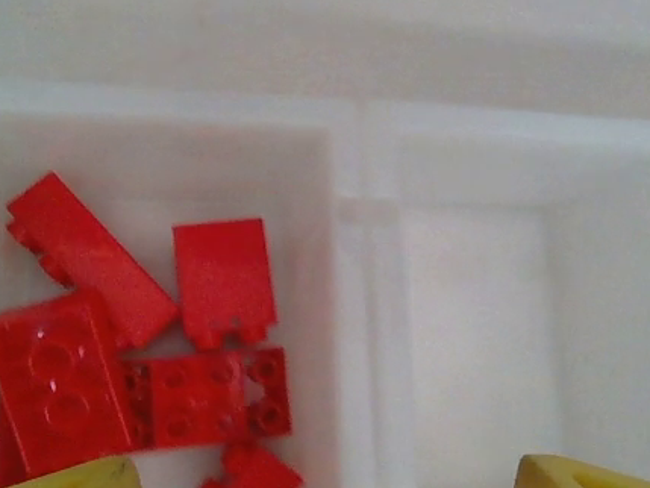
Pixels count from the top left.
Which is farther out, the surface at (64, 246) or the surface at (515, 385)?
the surface at (515, 385)
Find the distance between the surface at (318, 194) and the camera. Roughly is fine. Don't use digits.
seven inches
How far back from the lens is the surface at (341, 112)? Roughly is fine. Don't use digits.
seven inches
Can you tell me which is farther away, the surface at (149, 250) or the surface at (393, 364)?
the surface at (149, 250)
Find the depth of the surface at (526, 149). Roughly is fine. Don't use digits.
eight inches
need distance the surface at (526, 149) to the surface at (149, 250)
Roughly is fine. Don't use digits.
five inches
